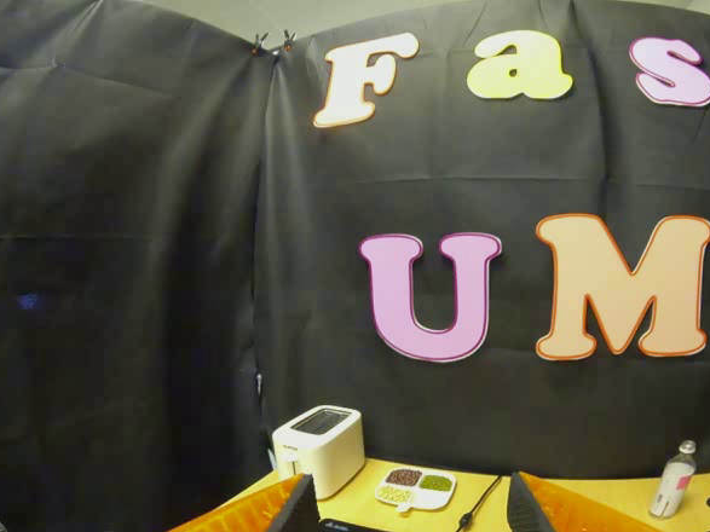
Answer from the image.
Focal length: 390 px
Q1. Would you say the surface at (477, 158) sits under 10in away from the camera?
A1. no

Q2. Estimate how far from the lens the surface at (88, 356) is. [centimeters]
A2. Approximately 67.6cm.

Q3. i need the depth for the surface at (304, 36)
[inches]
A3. Roughly 40.4in from the viewpoint.

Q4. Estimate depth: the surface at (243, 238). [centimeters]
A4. I'd say 105.0cm.

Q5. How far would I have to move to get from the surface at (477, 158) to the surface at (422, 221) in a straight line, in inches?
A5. I get 7.3in.

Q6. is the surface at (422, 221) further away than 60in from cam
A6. no

